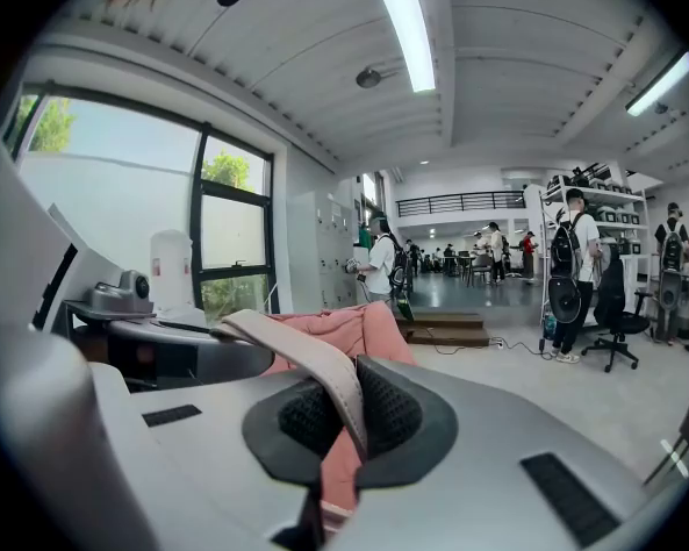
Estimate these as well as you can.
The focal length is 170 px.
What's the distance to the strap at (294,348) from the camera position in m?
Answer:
about 0.09 metres
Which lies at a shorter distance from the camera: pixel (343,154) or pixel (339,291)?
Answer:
pixel (339,291)
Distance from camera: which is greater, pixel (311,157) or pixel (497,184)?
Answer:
pixel (497,184)
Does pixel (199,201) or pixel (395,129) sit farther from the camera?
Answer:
pixel (395,129)
